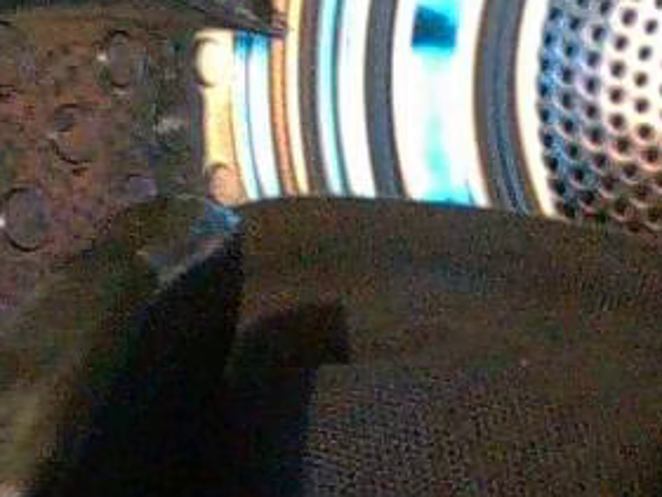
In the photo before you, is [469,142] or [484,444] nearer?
[484,444]

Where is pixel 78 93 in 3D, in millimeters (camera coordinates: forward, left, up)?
(393, 102, 63)

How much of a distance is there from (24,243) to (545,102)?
0.262 metres

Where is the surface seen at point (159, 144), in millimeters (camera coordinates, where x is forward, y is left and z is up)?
(434, 77, 47)

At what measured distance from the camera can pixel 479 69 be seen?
48.0cm

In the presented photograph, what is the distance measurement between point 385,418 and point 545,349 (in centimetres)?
2.0

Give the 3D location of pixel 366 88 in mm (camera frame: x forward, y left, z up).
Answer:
(482, -19, 82)

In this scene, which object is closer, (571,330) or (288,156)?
(571,330)

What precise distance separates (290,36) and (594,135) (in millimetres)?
161

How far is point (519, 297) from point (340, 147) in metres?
0.380

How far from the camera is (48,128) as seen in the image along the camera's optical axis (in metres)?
0.377

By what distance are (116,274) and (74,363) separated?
1.2 centimetres

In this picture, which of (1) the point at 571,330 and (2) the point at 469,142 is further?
(2) the point at 469,142

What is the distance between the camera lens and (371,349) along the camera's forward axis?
0.100 metres

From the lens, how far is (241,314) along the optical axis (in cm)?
10.6

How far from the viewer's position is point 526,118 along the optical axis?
48.3 centimetres

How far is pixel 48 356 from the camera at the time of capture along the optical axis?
0.225 feet

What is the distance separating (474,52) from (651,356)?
1.314ft

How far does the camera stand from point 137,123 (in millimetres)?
423

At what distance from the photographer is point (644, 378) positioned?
91 millimetres

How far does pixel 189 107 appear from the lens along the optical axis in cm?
44.7
